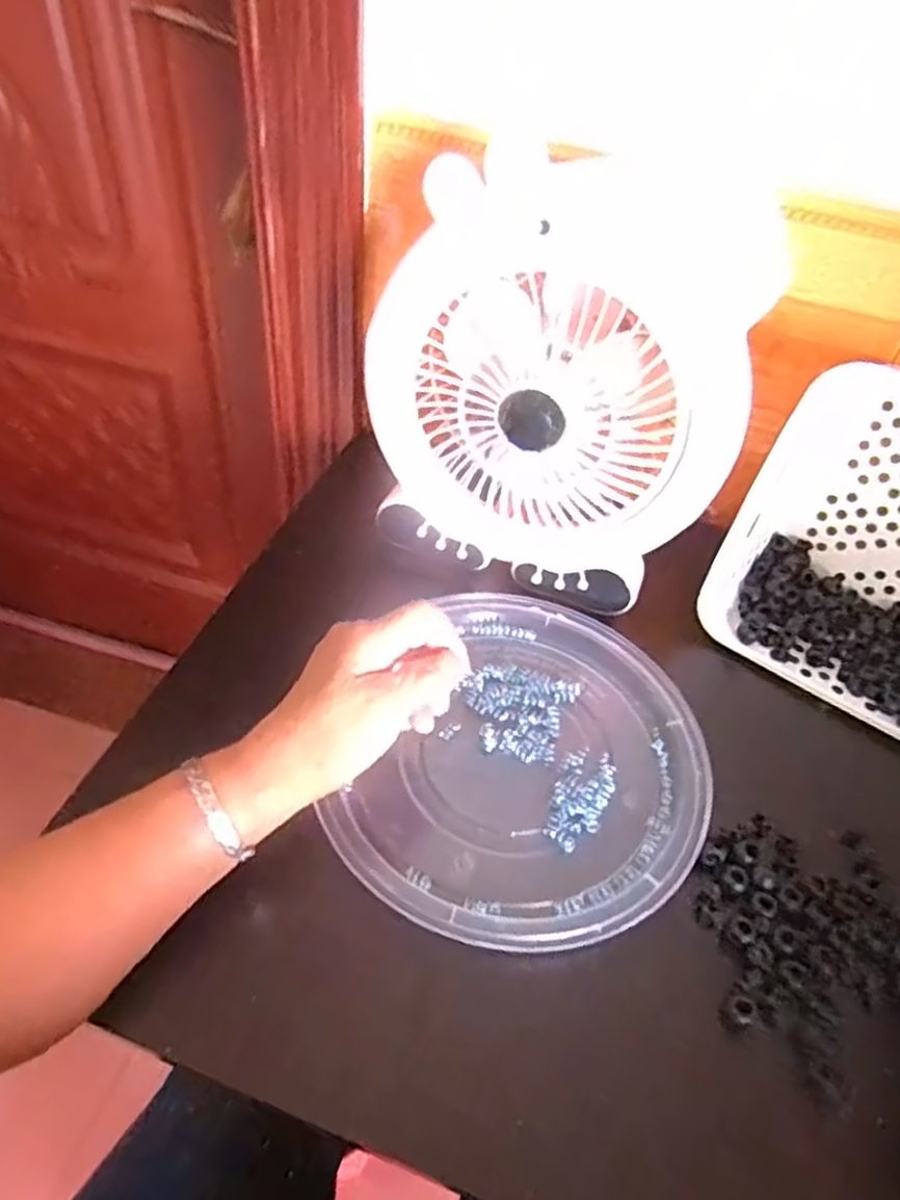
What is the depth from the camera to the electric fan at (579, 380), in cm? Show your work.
Edges: (667, 165), (524, 587)
Physical span across the line of sight ≈ 28.9 cm
Span in pixels = √((667 − 524)² + (587 − 165)²) = 446 px
Focal length ≈ 760 px
Depth = focal length × physical span / span in pixels = 760 × 28.9 / 446 = 49.2 cm
